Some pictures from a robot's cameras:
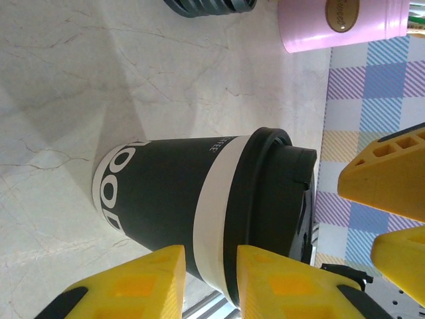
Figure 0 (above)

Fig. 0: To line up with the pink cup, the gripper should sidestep right.
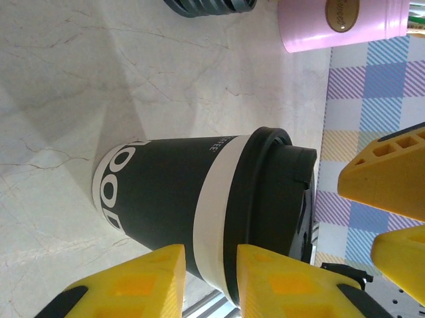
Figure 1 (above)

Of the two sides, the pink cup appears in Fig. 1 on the right.
